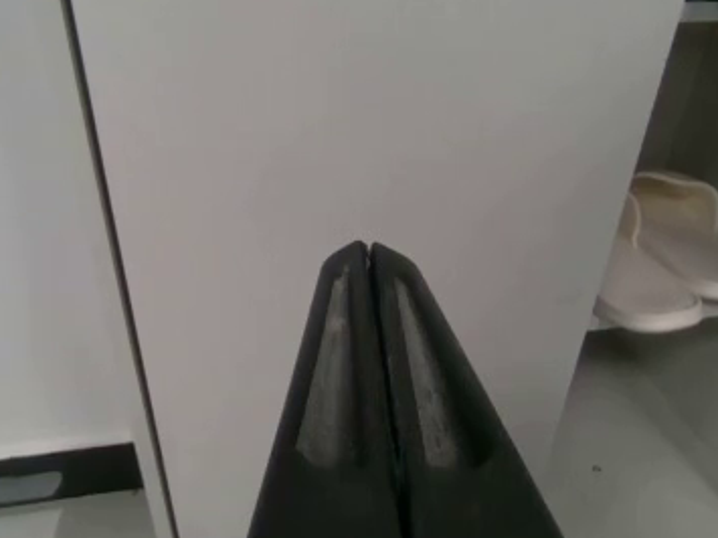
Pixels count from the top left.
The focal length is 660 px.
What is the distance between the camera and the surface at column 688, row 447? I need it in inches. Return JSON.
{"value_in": 26.9}
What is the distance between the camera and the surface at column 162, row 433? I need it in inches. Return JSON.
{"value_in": 15.3}
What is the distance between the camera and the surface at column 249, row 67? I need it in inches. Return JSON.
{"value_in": 11.0}
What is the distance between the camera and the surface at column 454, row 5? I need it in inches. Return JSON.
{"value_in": 11.4}
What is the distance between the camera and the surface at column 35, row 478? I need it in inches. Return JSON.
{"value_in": 28.6}
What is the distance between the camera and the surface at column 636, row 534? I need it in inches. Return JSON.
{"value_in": 24.1}
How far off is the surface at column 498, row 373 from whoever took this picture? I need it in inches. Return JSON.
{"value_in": 16.5}
